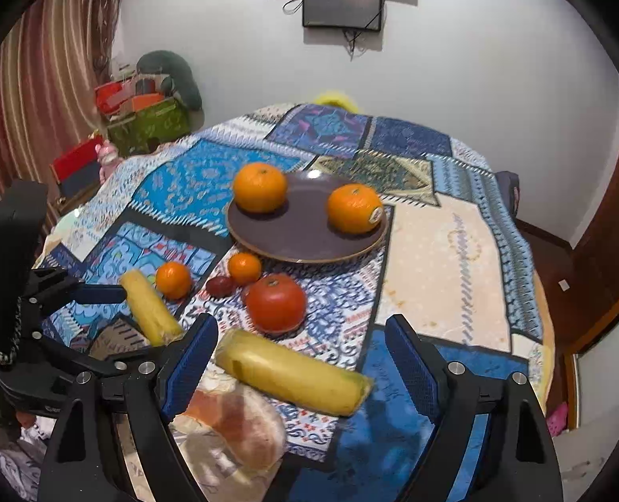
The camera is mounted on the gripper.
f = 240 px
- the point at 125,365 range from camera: 10.5 centimeters
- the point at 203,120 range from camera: 141.6 centimeters
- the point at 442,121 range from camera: 106.7 centimeters
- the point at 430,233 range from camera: 29.5 centimeters
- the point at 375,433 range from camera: 14.3 centimeters
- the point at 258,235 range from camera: 27.3 centimeters
